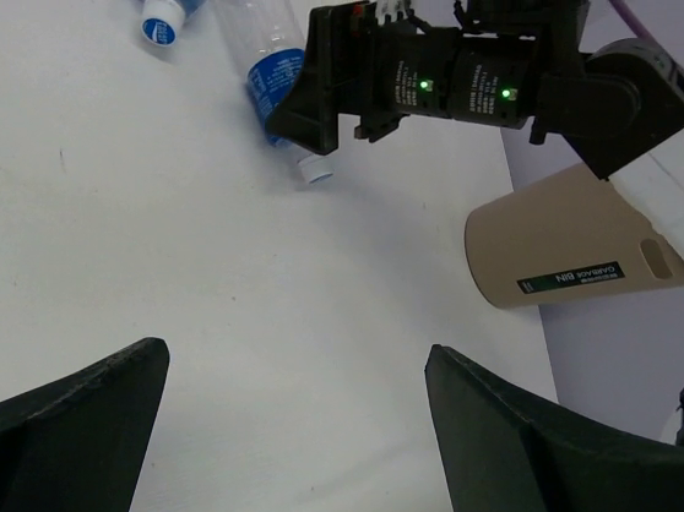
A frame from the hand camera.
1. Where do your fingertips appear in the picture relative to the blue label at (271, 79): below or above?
below
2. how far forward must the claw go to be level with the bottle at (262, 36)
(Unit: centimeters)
38 cm
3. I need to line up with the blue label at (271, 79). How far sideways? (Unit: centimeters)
3 cm to the left
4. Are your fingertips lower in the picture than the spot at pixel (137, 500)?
no
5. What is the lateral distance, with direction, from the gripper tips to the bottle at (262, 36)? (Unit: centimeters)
4 cm to the left
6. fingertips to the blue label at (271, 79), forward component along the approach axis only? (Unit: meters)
0.34 m
